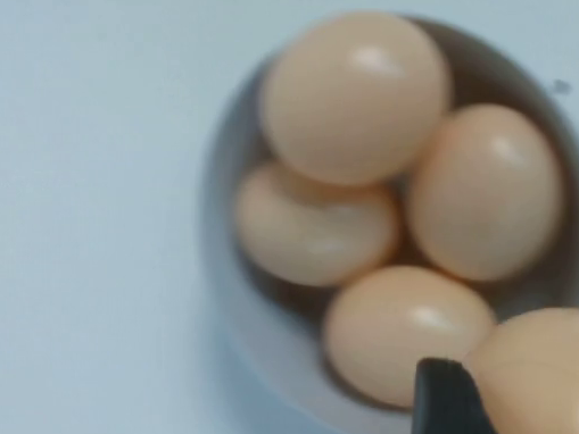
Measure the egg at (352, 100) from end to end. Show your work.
True size ≈ 5.2 cm
Opposite edges: (289, 164), (422, 31)
Size in pixels = √((422 − 289)² + (164 − 31)²) = 188 px
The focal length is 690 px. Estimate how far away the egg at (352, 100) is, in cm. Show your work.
Distance from the camera = focal length × true size ÷ size in pixels = 690 × 5.2 ÷ 188 = 19.1 cm
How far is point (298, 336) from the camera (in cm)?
24.0
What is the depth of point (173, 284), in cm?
30.0
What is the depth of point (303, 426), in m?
0.278
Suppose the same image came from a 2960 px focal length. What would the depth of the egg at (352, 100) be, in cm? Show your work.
Distance from the camera = focal length × true size ÷ size in pixels = 2960 × 5.2 ÷ 188 = 81.9 cm
